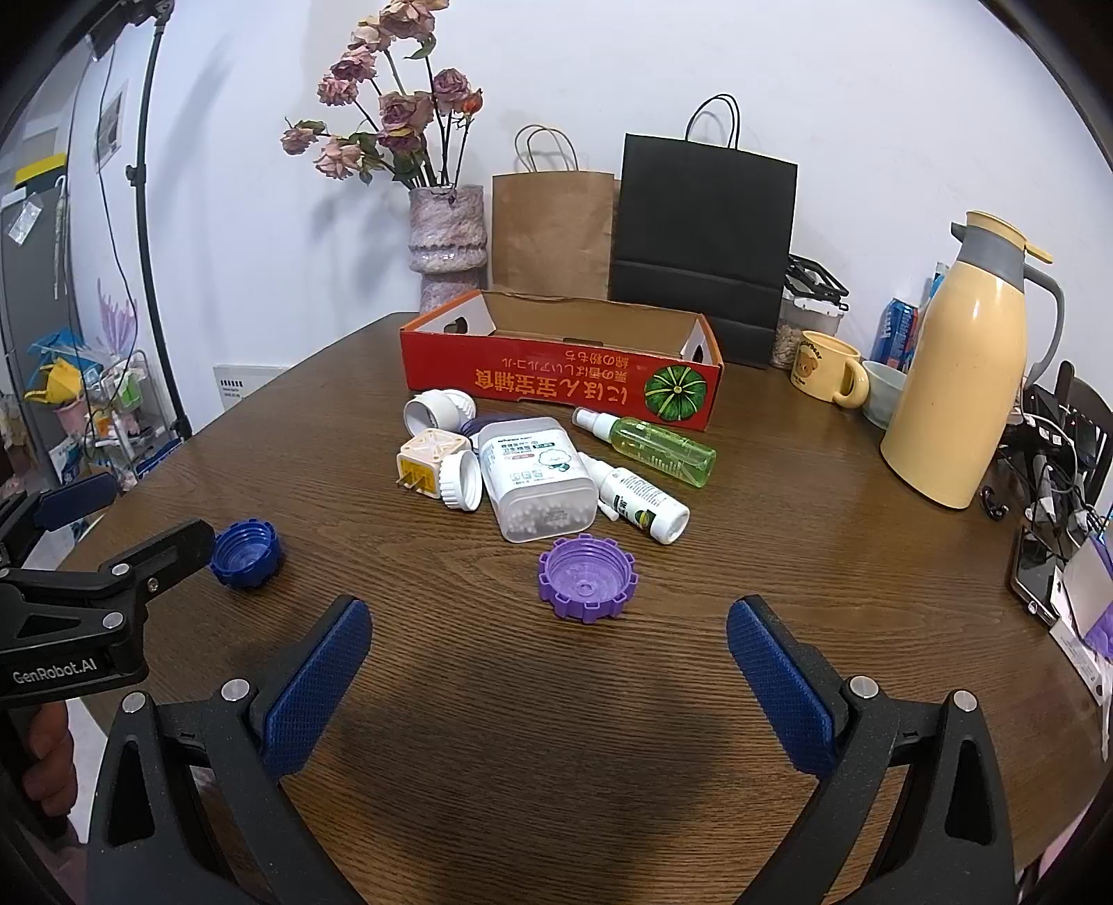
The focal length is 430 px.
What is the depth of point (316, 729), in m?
0.068
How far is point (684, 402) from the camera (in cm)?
38.7
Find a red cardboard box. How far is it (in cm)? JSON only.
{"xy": [643, 363], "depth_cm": 37.5}
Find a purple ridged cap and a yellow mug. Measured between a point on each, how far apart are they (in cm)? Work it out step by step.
Purple ridged cap: pixel (585, 576), depth ≈ 23.4 cm
Yellow mug: pixel (828, 372), depth ≈ 47.9 cm
Gap in the image plane ≈ 40.7 cm
Depth gap = 47.9 - 23.4 = 24.5 cm
Distance = √(gap in the image plane² + depth gap²) = √(40.7² + 24.5²) = 47.5 cm
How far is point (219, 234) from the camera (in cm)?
74.2
